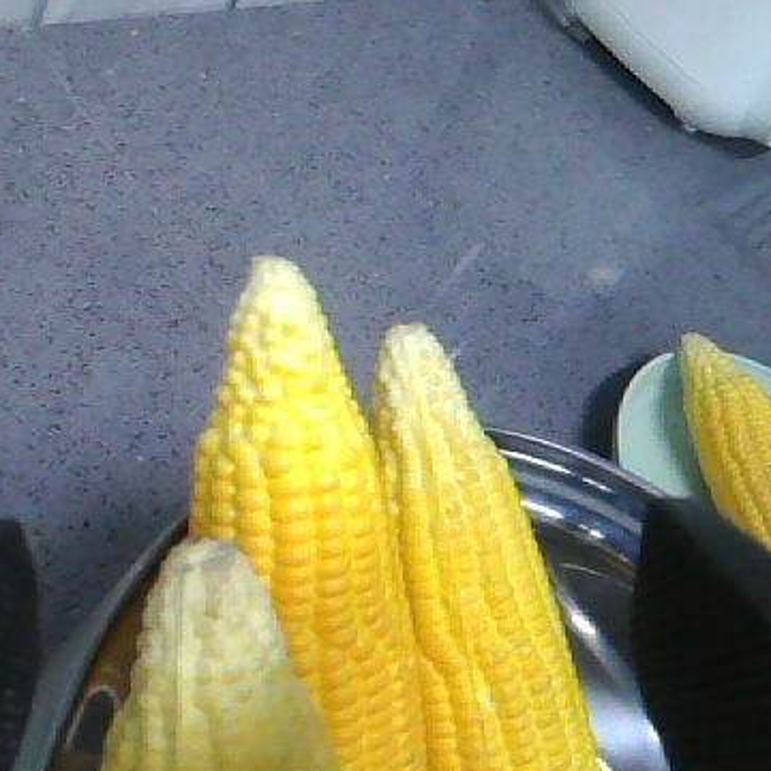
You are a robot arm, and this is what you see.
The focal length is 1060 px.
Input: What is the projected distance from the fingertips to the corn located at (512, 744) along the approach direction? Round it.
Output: Roughly 9cm ahead of the tips.
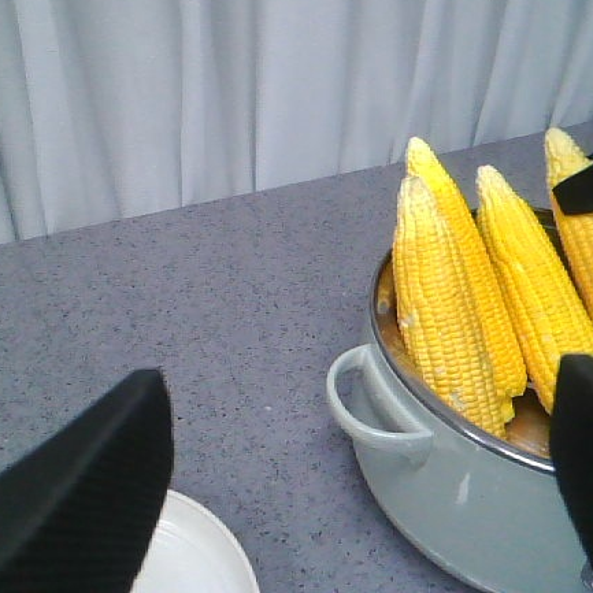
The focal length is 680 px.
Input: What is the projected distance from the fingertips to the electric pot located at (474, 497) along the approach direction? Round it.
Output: Roughly 18cm ahead of the tips.
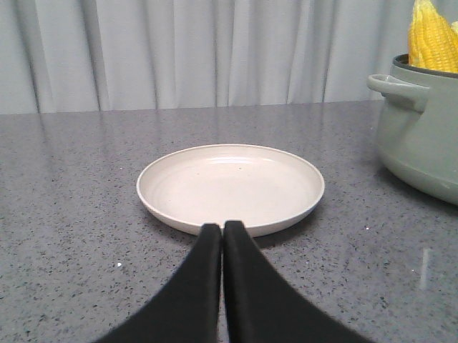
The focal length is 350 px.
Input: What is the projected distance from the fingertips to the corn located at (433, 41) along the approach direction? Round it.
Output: Roughly 30cm ahead of the tips.
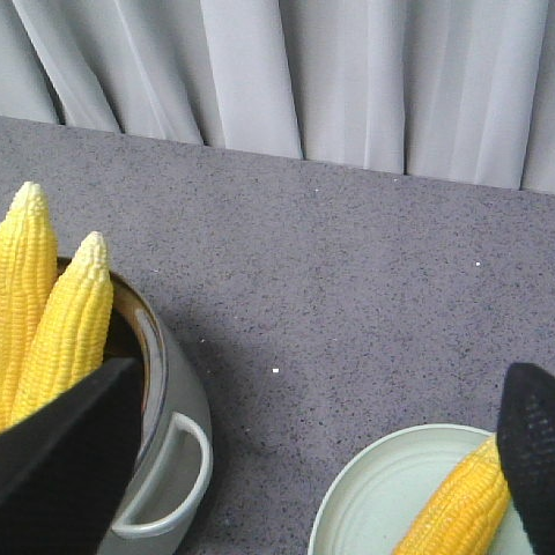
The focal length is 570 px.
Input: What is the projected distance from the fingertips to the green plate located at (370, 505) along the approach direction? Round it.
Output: Roughly 23cm ahead of the tips.
